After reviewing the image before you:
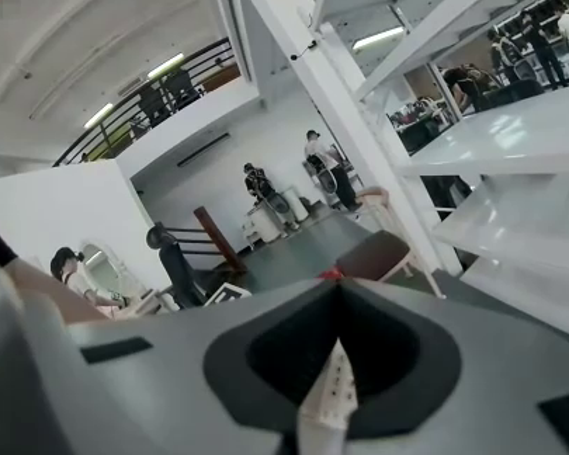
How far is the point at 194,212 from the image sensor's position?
3507 millimetres

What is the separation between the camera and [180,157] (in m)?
4.264

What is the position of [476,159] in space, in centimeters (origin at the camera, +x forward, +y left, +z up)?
(44.6, -56.9, 18.0)

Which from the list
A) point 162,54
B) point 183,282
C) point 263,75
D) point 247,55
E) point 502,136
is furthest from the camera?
point 162,54

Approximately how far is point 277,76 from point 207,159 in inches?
87.51

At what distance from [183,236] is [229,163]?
169.2cm

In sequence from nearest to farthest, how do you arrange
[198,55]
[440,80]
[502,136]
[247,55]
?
[502,136], [440,80], [247,55], [198,55]

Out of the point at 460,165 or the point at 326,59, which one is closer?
the point at 460,165

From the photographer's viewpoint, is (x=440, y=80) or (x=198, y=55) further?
(x=198, y=55)

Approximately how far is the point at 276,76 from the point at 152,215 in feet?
12.399

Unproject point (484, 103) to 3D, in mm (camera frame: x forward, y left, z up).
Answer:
(715, -1105, 660)

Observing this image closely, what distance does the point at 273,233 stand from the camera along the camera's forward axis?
4.351 meters

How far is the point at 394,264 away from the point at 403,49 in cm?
84.8

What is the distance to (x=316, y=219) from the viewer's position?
413.4cm

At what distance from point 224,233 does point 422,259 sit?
4.246 metres

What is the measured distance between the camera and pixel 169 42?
432.2 centimetres

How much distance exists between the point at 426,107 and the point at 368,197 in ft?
13.816

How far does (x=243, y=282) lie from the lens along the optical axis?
124.95 inches

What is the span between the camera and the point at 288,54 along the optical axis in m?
0.960

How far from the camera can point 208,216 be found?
357.5cm

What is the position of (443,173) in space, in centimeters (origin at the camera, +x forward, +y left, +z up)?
(62.0, -57.7, 17.8)

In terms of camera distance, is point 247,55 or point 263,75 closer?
point 247,55

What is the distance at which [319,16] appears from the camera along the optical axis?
63.7 cm
